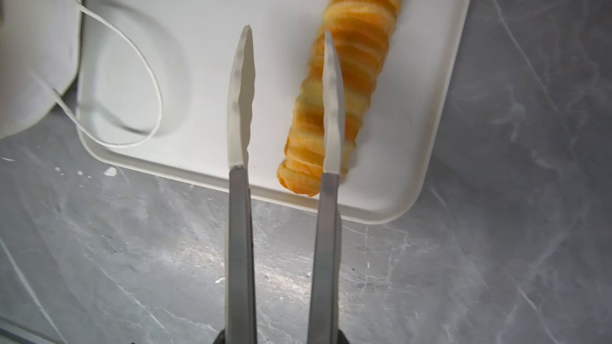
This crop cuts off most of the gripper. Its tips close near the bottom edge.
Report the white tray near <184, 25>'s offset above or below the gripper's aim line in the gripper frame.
Up: 12.0 cm.
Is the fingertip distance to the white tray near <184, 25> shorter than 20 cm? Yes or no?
No.
